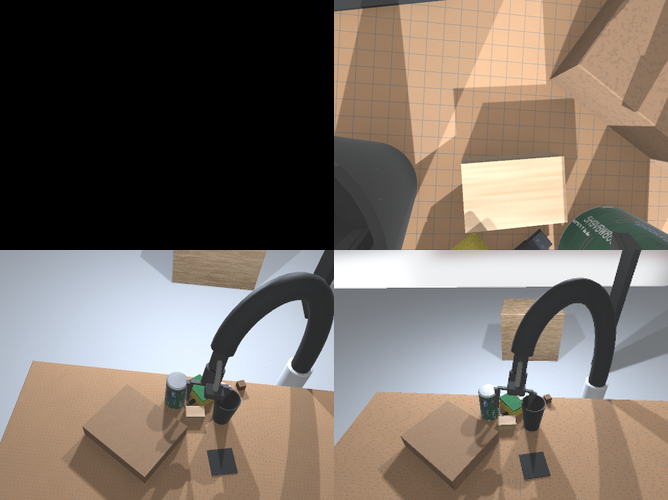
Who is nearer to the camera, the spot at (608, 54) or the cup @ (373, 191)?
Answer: the cup @ (373, 191)
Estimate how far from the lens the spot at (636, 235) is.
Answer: around 14.5 cm
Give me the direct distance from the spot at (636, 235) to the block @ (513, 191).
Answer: around 6.7 cm
